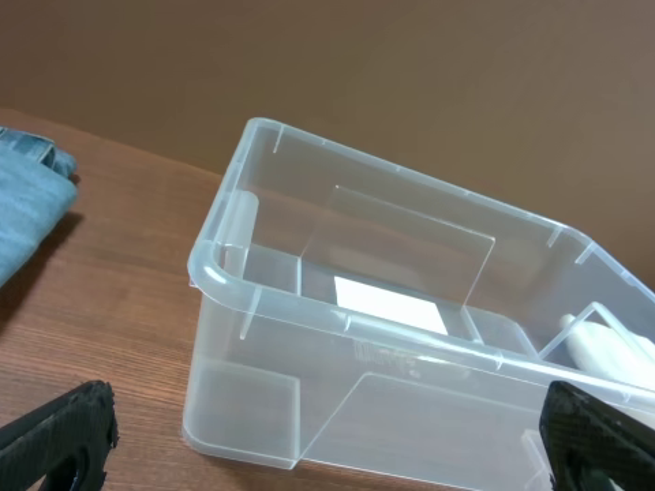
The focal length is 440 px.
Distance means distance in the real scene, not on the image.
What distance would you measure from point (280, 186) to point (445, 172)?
281 millimetres

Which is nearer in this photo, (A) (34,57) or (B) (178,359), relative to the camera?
(B) (178,359)

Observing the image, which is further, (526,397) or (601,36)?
(601,36)

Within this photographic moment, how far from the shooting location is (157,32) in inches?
19.96

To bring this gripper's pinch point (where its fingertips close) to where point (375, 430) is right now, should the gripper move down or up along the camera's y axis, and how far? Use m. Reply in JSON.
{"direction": "down", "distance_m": 0.071}

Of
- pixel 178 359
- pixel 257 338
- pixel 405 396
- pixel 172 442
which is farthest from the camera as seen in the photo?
pixel 178 359

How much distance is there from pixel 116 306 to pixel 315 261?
0.211 m

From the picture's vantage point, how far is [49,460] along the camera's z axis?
0.244 ft

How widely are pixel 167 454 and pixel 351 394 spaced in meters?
0.114

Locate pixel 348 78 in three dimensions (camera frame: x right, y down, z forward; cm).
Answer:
(2.6, -20.6, 54.5)

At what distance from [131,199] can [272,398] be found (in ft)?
1.057

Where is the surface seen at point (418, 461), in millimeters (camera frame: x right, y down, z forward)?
(57, 135, 273)

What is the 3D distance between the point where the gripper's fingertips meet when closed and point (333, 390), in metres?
0.140

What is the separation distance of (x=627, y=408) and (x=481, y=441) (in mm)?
81

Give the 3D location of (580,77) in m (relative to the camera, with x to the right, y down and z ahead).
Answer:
(0.322, -0.215, 0.556)

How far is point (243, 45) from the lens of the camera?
519mm

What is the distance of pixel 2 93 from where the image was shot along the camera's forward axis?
532 millimetres

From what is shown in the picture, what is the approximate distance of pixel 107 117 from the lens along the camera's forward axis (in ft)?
1.819

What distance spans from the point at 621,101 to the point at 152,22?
1.948ft

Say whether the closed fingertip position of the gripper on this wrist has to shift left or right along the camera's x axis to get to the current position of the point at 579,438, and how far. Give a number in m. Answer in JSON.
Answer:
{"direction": "right", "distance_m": 0.046}

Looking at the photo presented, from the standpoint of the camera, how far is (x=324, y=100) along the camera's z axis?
55.8 cm

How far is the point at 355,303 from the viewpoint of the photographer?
1.469 ft

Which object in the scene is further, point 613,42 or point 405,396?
point 613,42

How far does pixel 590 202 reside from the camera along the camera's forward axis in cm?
65.2

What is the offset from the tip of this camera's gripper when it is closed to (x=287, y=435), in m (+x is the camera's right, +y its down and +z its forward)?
(-0.023, 0.072, 0.152)

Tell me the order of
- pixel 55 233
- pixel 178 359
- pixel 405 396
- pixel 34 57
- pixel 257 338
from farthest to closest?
pixel 34 57
pixel 55 233
pixel 178 359
pixel 405 396
pixel 257 338

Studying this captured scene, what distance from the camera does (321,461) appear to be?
0.269m
